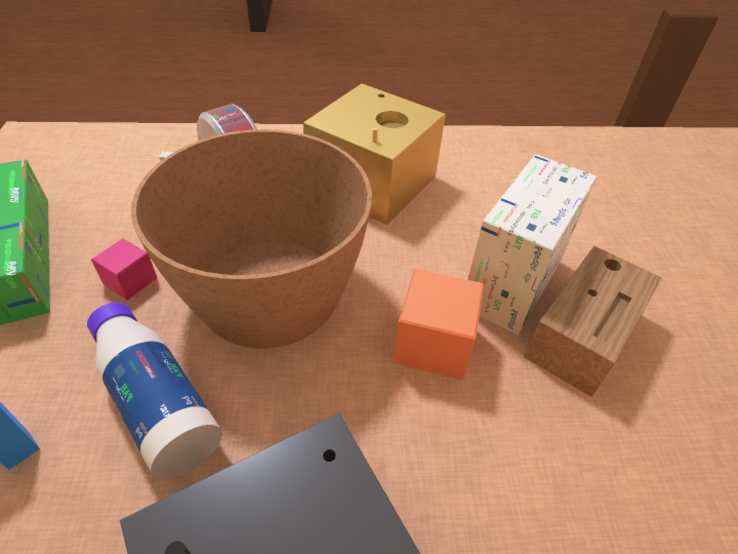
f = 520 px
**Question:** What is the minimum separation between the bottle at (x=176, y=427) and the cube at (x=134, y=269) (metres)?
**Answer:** 0.031 m

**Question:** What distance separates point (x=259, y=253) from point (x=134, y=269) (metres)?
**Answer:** 0.100 m

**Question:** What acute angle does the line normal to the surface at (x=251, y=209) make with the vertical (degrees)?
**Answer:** 75°

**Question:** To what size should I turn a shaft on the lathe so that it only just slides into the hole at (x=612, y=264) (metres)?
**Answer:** 0.013 m

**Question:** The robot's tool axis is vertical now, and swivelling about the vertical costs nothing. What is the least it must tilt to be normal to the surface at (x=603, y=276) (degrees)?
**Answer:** 0°

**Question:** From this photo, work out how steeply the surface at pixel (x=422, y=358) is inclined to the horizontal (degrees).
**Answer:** 90°

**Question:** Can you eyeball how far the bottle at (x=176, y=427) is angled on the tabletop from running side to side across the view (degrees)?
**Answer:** 51°

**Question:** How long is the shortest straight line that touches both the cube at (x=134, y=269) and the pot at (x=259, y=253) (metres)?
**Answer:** 0.029 m

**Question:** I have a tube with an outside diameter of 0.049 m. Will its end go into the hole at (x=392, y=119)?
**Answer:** no

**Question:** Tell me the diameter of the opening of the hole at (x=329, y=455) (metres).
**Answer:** 0.007 m

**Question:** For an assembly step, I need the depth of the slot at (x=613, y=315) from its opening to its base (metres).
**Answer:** 0.005 m

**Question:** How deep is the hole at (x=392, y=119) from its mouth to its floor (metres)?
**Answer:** 0.010 m

